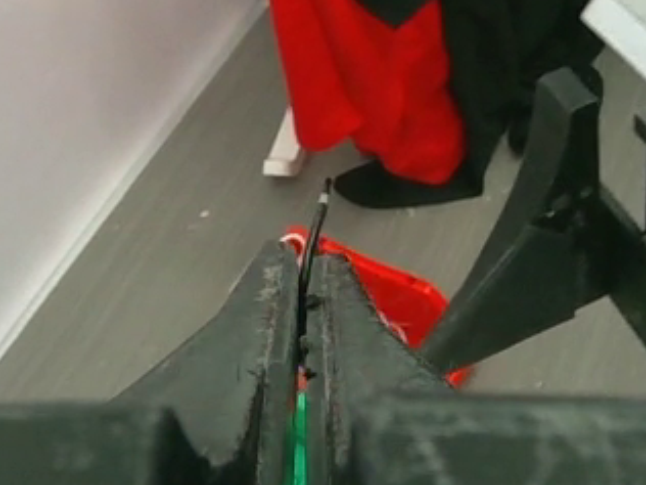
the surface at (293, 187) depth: 34.9 inches
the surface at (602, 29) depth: 8.6 inches
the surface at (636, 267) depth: 11.7 inches
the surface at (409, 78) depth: 28.2 inches
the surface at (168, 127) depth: 38.7 inches
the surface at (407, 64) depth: 27.8 inches
